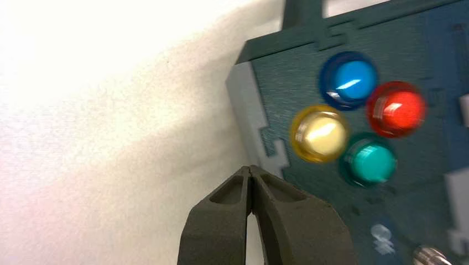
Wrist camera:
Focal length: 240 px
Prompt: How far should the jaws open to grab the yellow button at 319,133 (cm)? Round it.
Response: 3cm

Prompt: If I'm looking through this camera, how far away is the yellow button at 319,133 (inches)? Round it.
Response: 5in

